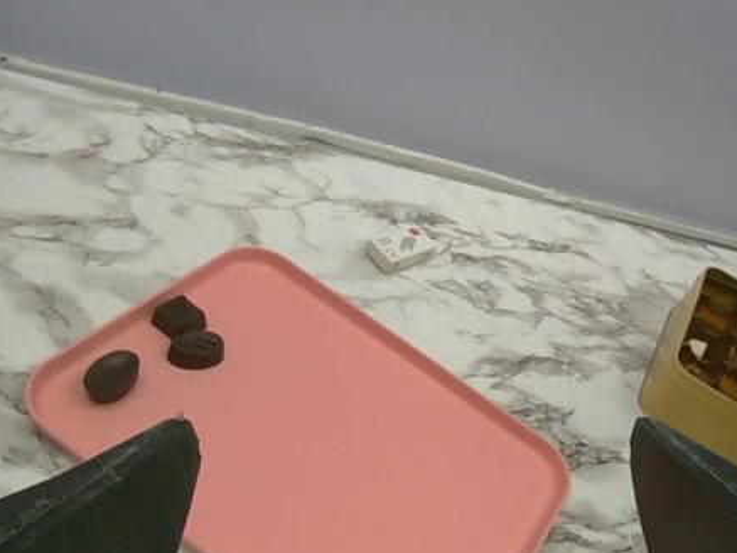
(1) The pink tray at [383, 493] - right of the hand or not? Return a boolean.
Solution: False
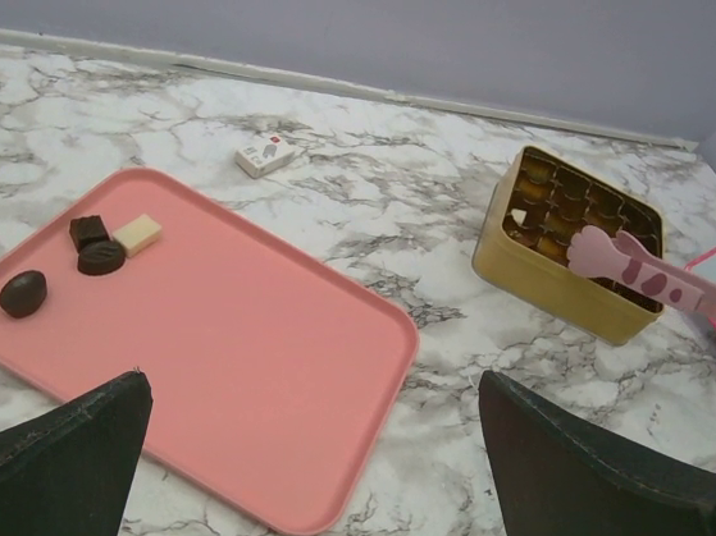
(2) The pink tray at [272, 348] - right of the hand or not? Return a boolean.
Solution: False
